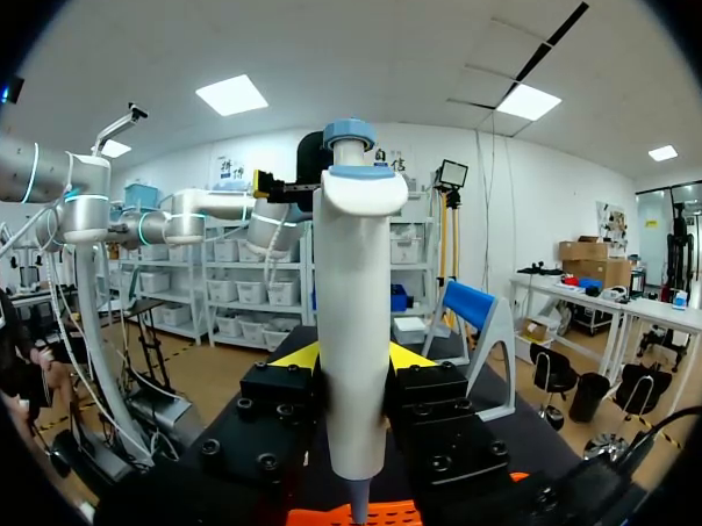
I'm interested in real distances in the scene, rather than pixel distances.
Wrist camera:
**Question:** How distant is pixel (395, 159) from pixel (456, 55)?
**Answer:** Looks like 145.6 cm.

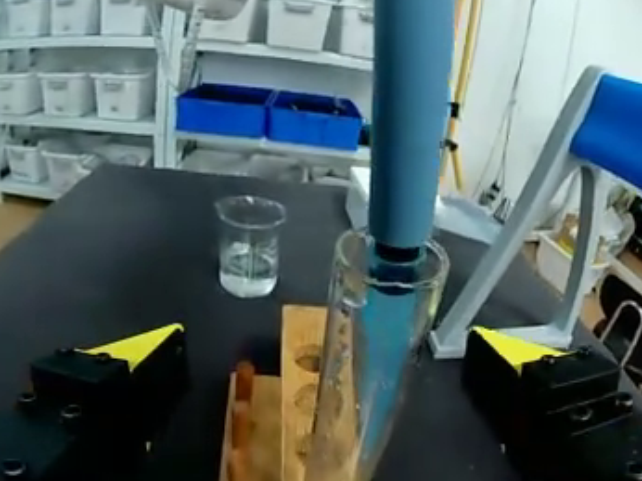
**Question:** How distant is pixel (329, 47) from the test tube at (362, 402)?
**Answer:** Looks like 178.1 cm.

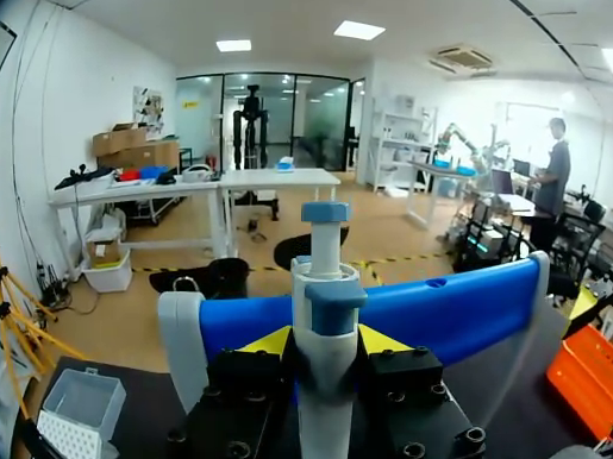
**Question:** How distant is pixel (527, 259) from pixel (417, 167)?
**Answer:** Looks like 316.9 cm.

